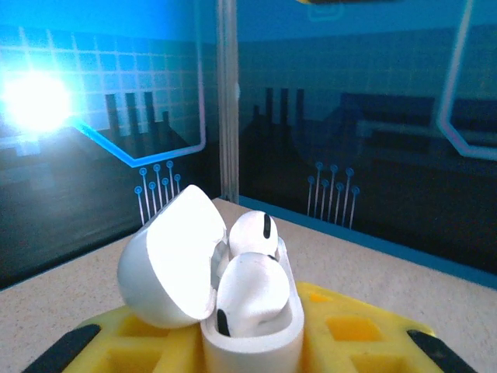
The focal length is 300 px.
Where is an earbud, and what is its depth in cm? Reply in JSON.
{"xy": [254, 287], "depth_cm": 6.6}
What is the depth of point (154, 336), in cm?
6.3
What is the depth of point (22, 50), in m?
0.469
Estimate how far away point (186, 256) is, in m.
0.062
